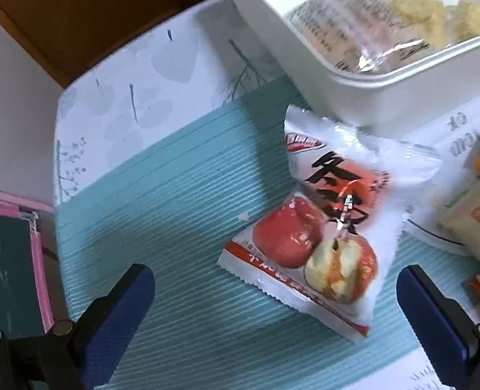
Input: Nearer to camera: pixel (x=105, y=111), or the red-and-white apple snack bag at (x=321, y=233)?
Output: the red-and-white apple snack bag at (x=321, y=233)
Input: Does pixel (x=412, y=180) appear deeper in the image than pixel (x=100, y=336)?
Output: yes
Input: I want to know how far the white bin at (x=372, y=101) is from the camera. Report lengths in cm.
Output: 12.1 centimeters
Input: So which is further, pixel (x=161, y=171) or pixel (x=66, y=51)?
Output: pixel (x=66, y=51)
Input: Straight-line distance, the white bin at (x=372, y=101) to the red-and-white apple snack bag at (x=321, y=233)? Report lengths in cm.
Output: 6.8 centimeters
